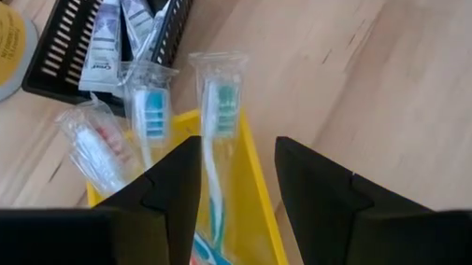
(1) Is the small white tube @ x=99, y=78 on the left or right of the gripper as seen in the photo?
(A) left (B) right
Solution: (A) left
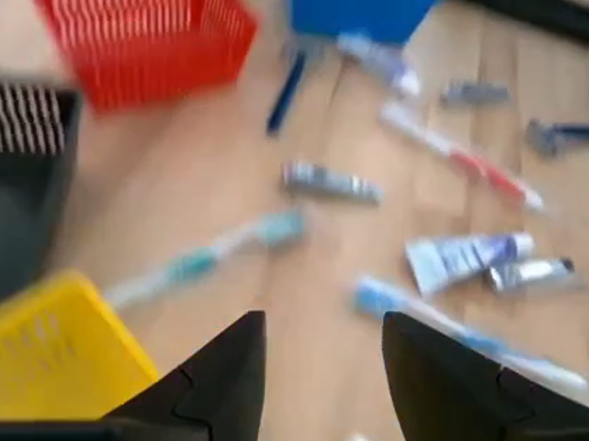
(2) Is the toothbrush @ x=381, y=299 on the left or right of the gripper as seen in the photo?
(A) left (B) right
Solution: (B) right
